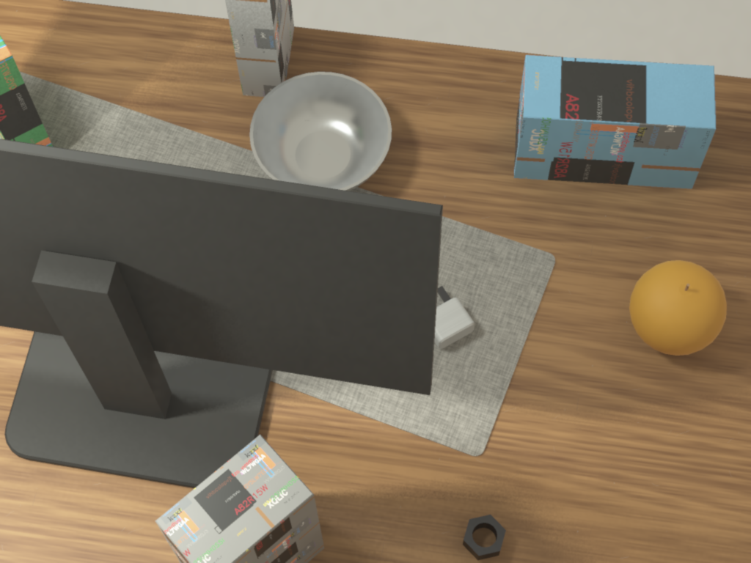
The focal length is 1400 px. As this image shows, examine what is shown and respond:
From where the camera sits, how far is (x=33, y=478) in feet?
4.013

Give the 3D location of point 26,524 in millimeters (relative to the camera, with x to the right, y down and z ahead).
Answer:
(-300, 209, 1206)

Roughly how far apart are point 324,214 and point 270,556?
13.13 inches

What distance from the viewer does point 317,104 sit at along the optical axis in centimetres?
135.5

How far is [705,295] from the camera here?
1.204 metres

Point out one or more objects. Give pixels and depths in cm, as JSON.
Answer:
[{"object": "box", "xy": [614, 121], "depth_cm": 123.5}, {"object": "bowl", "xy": [320, 131], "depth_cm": 135.8}]

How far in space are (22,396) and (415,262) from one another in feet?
1.593

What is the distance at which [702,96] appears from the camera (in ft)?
4.082

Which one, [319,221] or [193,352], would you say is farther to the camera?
[193,352]

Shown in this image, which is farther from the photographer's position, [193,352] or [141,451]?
[141,451]

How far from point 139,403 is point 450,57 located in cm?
47.1

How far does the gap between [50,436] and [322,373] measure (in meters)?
0.266

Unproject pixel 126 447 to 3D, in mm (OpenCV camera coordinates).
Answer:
(-217, 145, 1222)

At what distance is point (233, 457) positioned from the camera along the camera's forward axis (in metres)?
1.055

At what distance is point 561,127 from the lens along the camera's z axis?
1.248 metres

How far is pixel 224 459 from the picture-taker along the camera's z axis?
47.87 inches

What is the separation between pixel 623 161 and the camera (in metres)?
1.295

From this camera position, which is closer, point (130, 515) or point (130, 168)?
point (130, 168)
